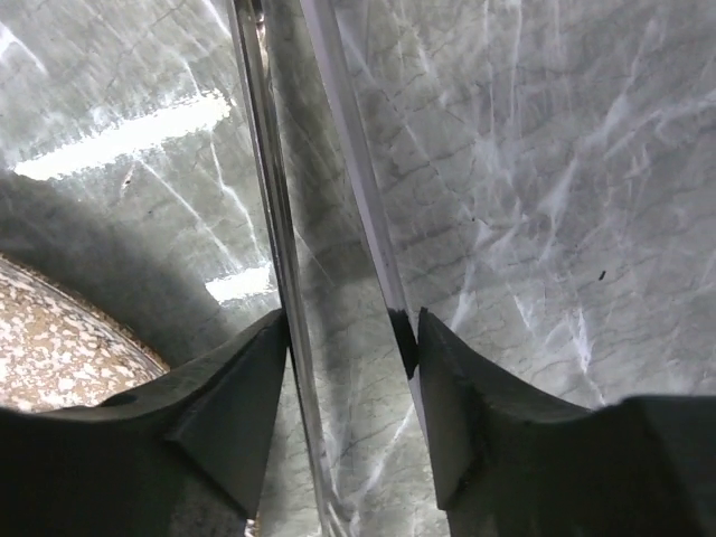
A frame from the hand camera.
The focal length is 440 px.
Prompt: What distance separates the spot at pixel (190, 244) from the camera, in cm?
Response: 15.0 centimetres.

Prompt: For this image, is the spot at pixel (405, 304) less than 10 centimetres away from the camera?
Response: No.

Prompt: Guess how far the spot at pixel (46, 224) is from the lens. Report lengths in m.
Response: 0.146 metres.

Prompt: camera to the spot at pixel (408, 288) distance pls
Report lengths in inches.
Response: 6.3 inches.

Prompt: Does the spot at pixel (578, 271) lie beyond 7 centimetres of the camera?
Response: Yes.

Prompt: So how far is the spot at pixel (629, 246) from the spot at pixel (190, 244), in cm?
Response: 15.2 centimetres.

